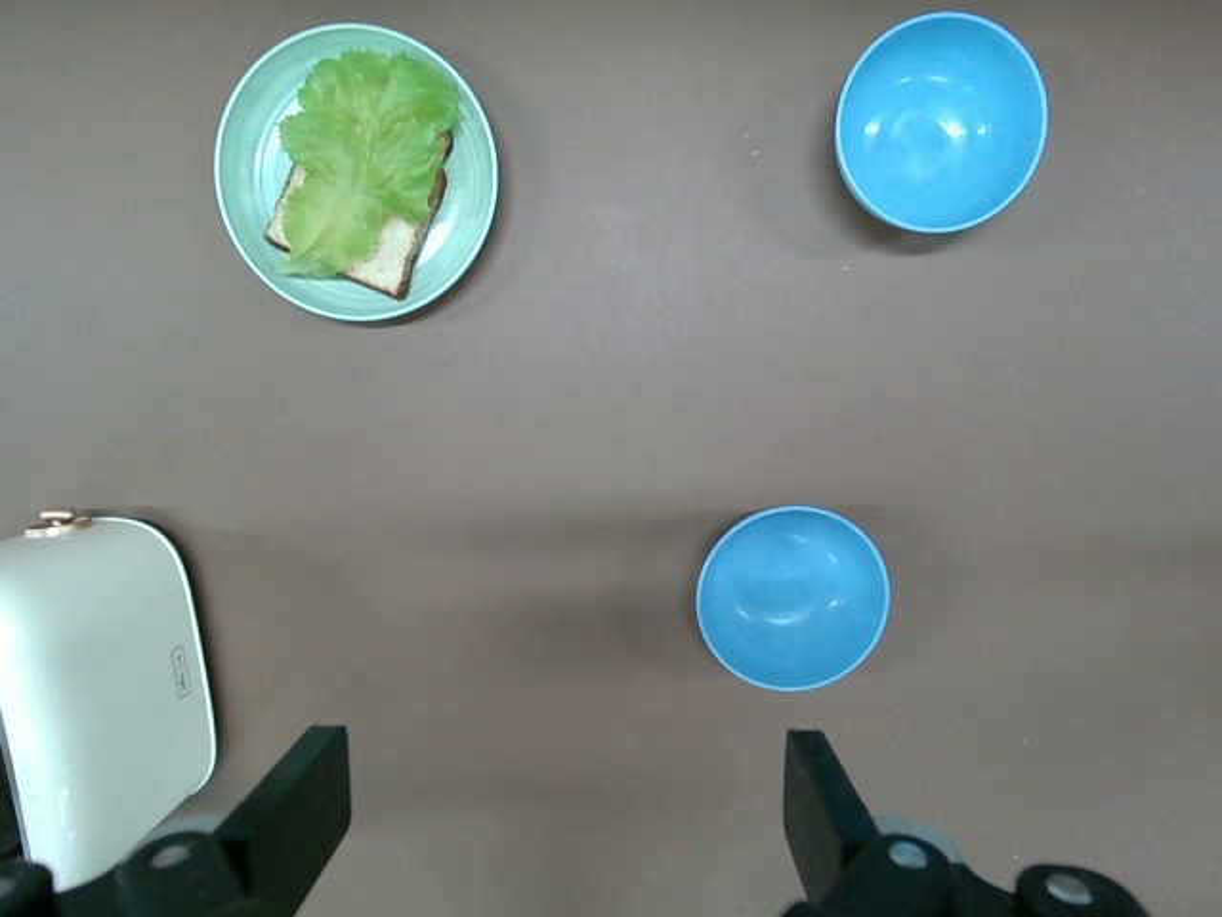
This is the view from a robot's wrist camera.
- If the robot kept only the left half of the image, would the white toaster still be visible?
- Yes.
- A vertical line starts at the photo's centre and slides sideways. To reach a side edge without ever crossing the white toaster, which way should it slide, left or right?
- Right.
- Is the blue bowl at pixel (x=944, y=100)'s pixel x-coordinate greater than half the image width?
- Yes.
